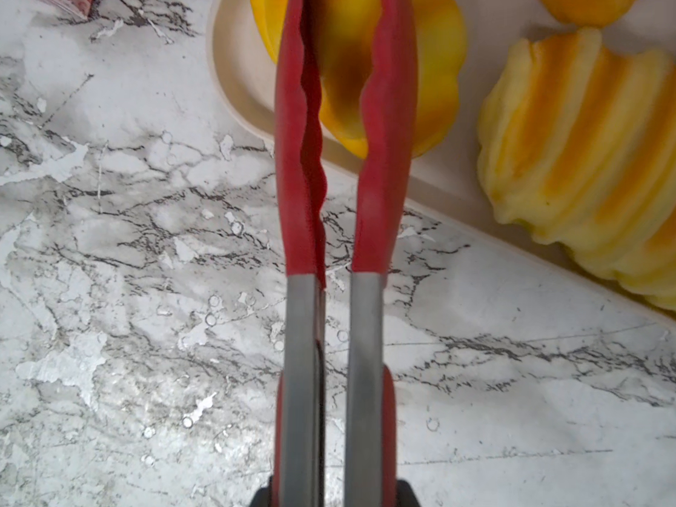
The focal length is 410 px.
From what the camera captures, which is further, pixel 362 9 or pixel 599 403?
pixel 599 403

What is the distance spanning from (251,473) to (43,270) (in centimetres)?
13.1

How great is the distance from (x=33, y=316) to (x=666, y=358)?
0.919 feet

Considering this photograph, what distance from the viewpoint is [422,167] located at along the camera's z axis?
0.559 feet

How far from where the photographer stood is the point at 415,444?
17.7 cm

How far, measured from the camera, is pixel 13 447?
190 mm

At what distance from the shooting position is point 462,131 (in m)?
0.169

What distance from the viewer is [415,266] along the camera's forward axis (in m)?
0.175

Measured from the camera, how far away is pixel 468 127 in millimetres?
169

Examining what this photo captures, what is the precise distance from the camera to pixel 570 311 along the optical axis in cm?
17.1

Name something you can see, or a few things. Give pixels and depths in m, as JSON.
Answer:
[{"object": "cream tray", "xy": [239, 92], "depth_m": 0.171}]

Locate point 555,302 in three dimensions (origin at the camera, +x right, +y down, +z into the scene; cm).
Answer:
(9.1, 1.9, 17.1)

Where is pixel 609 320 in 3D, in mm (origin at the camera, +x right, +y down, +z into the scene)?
(113, 26, 171)

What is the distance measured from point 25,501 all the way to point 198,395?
105 mm

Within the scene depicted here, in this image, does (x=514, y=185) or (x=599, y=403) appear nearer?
(x=514, y=185)

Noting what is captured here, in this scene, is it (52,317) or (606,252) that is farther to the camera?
(52,317)

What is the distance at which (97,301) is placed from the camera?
18.4cm

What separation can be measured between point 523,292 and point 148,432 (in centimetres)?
17.9
